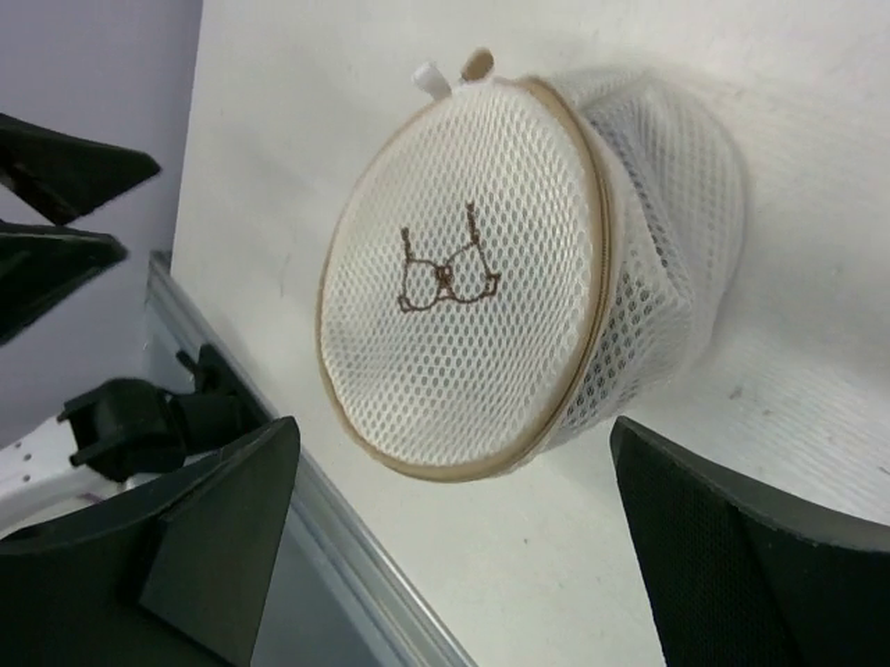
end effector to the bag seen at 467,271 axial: 7.1 centimeters.
